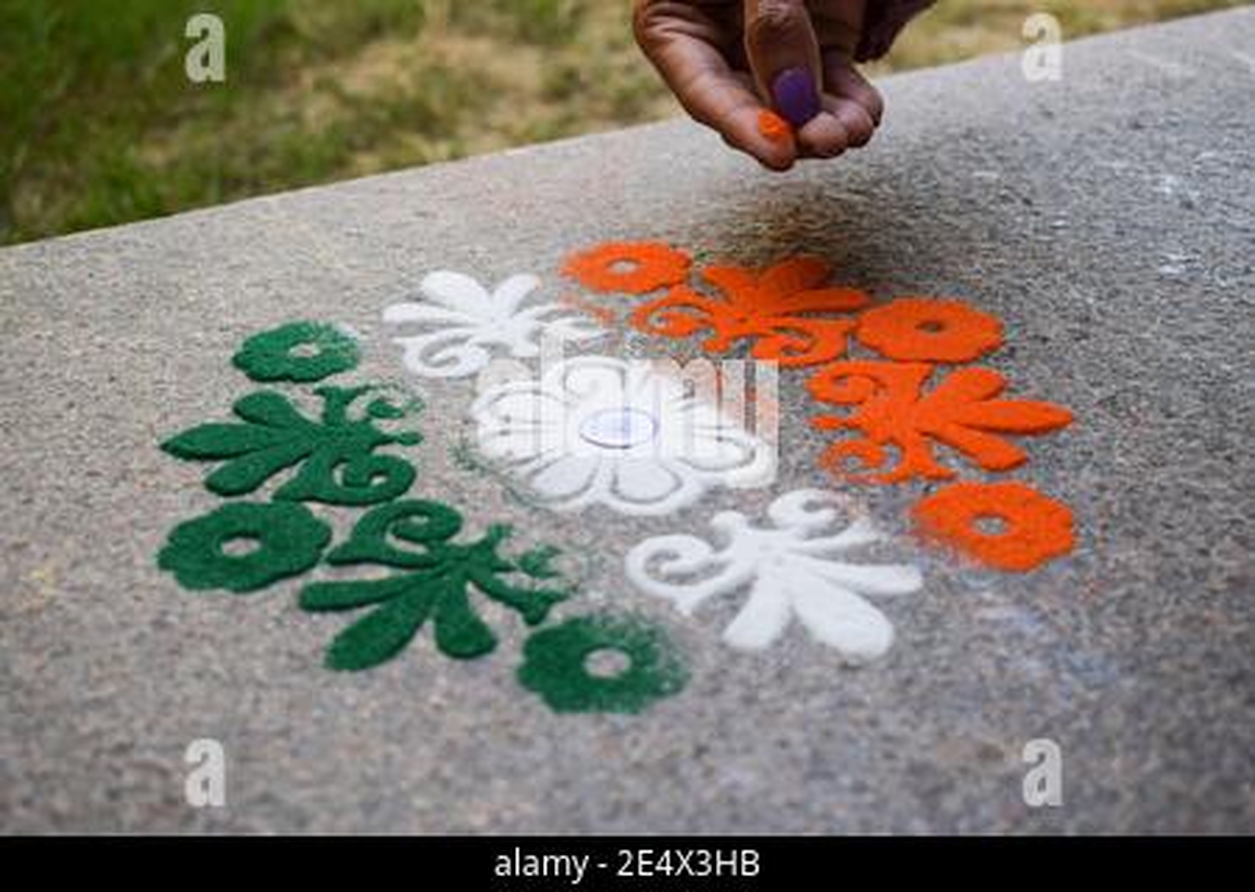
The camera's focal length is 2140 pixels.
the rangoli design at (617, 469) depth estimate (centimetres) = 54.4
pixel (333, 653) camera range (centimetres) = 48.7
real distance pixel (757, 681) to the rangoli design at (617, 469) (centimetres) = 8.5
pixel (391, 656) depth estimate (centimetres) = 48.7
